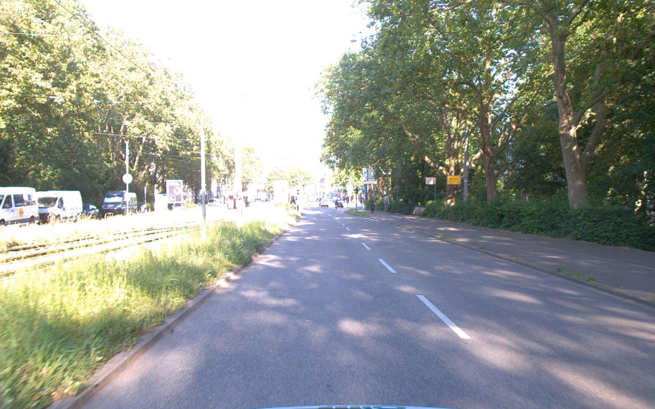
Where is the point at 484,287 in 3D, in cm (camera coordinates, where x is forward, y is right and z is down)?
(1028, 284, 153)

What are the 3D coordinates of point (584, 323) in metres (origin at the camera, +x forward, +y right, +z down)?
(7.25, 3.32, 1.54)

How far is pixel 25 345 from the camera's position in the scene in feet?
13.8

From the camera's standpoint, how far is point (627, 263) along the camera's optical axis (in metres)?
13.1

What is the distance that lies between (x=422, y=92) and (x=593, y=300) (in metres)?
22.2

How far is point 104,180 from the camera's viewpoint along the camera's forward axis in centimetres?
6773

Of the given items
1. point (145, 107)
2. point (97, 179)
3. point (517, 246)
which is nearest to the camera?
point (517, 246)

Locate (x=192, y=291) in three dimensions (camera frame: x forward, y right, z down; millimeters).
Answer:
(8314, -2117, 1297)

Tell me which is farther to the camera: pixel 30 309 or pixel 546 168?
pixel 546 168

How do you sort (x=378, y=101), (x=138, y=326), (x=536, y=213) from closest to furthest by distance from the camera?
(x=138, y=326), (x=536, y=213), (x=378, y=101)

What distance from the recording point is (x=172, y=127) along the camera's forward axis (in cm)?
6496

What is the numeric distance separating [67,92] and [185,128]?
4287cm

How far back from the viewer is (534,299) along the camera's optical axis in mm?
8989

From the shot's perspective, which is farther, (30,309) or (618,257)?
(618,257)

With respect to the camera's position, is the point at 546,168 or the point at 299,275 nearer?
the point at 299,275

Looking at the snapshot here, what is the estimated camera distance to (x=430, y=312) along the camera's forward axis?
7784mm

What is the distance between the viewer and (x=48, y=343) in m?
4.24

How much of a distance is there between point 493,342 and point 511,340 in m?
0.30

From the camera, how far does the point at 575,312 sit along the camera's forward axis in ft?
26.6

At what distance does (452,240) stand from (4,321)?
1922 centimetres

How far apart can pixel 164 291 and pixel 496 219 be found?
25668 millimetres

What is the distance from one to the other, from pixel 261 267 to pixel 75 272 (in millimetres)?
6658

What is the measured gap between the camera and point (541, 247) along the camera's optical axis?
17701mm
